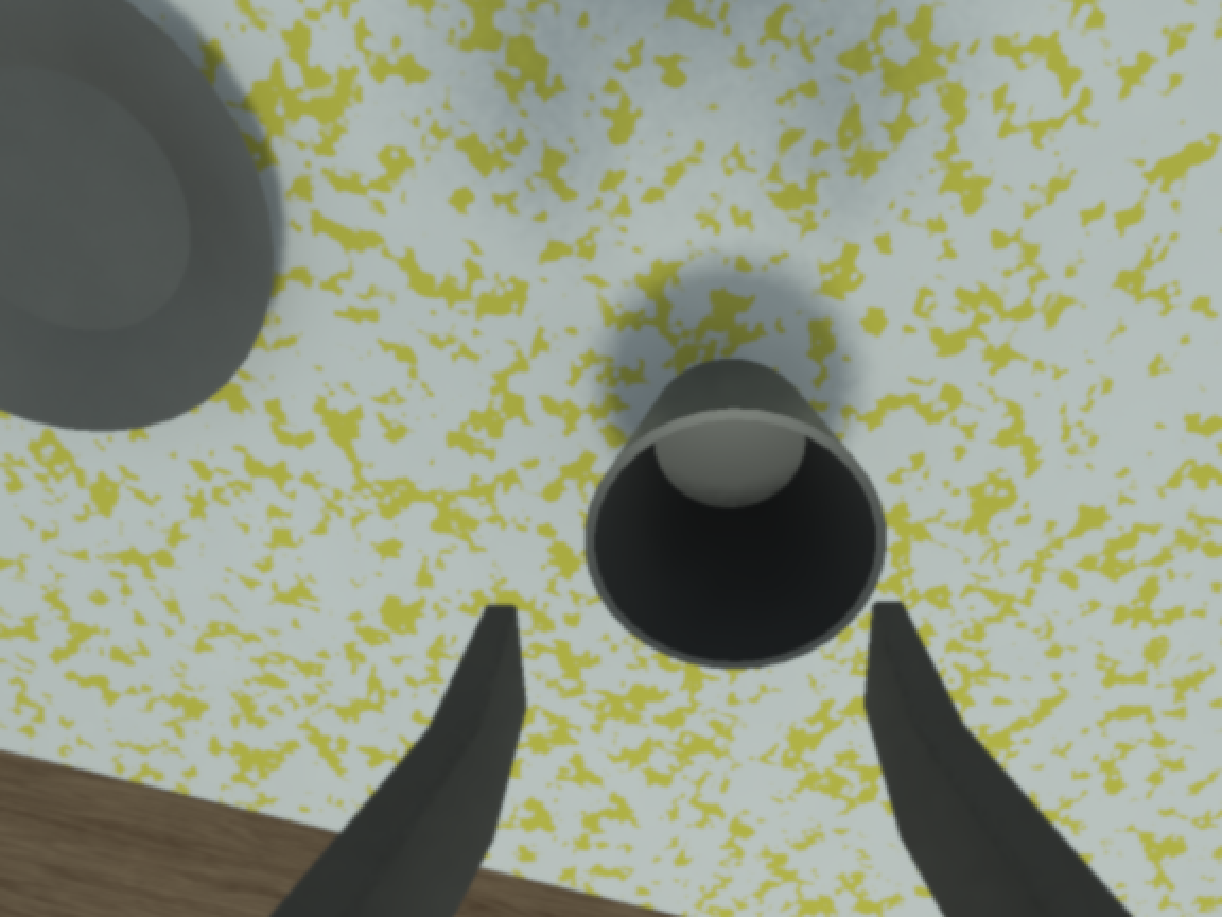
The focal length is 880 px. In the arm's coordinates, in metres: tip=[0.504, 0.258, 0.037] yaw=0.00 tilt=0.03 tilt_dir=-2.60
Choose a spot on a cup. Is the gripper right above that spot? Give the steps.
Cup: at (735, 523)
Going straight down, the gripper lands at: (701, 399)
Offset right in the image ≈ 0.012 m
Offset up in the image ≈ -0.062 m
Image right, in the arm's axes = (cos(yaw), sin(yaw)) = (cos(0.00), sin(0.00)) = (1.000, 0.000)
Image up, in the arm's axes = (-sin(yaw), cos(yaw)) = (0.000, 1.000)
Move = offset right * image right + offset up * image up = 0.012 * (1.000, 0.000) + (-0.062) * (0.000, 1.000) = (0.012, -0.062) m
Target = tip + move = (0.504, 0.258) + (0.012, -0.062) = (0.516, 0.196) m
Distance to move = sqrt(0.012^2 + (-0.062)^2) = 0.063 m
Lined up (within 0.02 m)? 0.063 >= 0.02, so no
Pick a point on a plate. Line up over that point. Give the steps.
Plate: at (117, 213)
Going straight down, the gripper lands at: (701, 399)
Offset right in the image ≈ -0.193 m
Offset up in the image ≈ 0.050 m
Image right, in the arm's axes = (cos(yaw), sin(yaw)) = (cos(0.00), sin(0.00)) = (1.000, 0.000)
Image up, in the arm's axes = (-sin(yaw), cos(yaw)) = (0.000, 1.000)
Move = offset right * image right + offset up * image up = -0.193 * (1.000, 0.000) + 0.050 * (0.000, 1.000) = (-0.193, 0.050) m
Target = tip + move = (0.504, 0.258) + (-0.193, 0.050) = (0.311, 0.308) m
Distance to move = sqrt((-0.193)^2 + 0.050^2) = 0.199 m
Lined up to begin with (within 0.02 m)? 0.199 >= 0.02, so no
